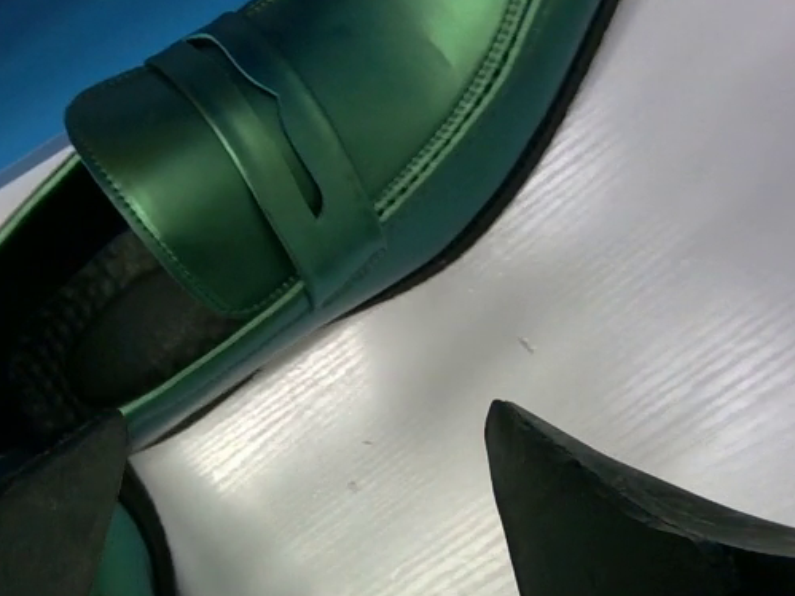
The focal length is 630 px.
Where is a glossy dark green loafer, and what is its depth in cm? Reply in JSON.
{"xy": [293, 164], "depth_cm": 17.6}
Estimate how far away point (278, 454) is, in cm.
27.0
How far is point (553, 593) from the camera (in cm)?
10.8
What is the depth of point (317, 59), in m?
0.178
